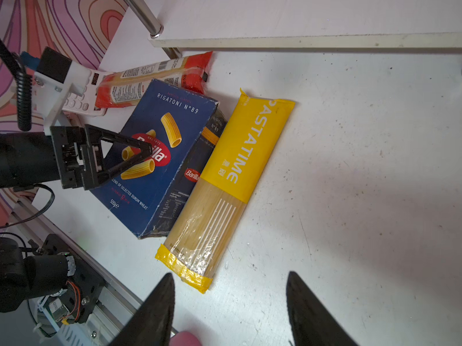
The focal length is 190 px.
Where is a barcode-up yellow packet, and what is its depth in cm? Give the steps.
Position in the image: (190, 253)
Endpoints: (180, 276), (263, 99)
Size in the image = sqrt((263 - 180)**2 + (276 - 99)**2) = 195 px
Physical size ~ 26.1 cm
Depth = focal length * physical size / size in the image = 190 * 26.1 / 195 = 25.4 cm
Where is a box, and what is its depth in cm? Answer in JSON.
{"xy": [146, 199], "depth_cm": 25.7}
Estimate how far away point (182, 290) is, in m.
0.28
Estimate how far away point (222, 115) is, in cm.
29.1
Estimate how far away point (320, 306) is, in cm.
7.0
